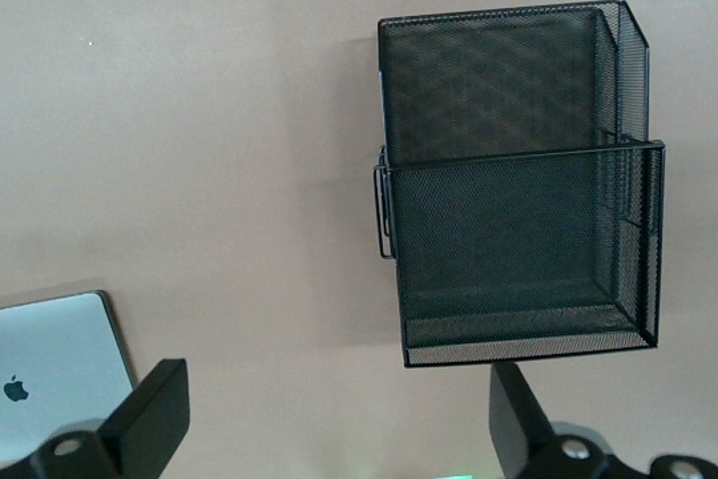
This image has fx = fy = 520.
width of the basket? ~0.265 m
Along the viewing direction, how far away is the basket? ~0.609 m
Find the distance between the grey laptop seen at <39, 369> and the basket seen at <539, 186>. ~0.677 m
